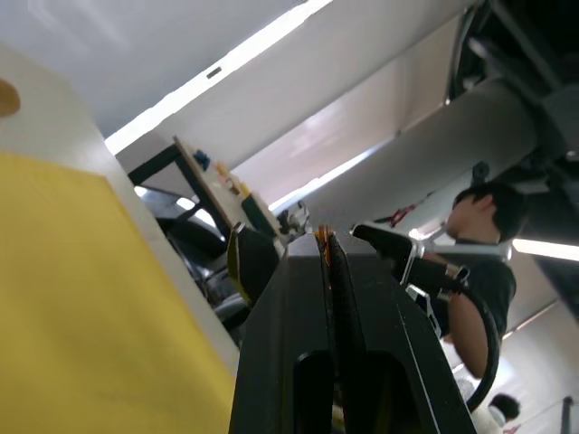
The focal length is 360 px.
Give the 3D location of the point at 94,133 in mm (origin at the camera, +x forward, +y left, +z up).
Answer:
(721, 391, 171)

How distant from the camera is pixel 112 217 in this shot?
54.8 cm

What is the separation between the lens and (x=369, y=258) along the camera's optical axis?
77 millimetres

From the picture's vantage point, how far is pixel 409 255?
0.215 metres

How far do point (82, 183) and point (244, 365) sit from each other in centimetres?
55.8

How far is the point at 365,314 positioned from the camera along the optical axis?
6.4 centimetres

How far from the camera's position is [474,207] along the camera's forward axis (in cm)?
112.4

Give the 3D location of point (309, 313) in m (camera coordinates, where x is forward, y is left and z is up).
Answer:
(0.066, -0.004, -0.018)

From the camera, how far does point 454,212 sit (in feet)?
3.860

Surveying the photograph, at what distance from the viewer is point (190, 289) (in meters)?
0.679

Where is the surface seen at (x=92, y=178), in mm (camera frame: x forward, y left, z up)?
(571, 312, 62)

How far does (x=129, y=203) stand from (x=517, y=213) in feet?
3.505

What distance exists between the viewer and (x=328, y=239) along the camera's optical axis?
97mm

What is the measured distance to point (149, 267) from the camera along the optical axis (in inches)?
22.02
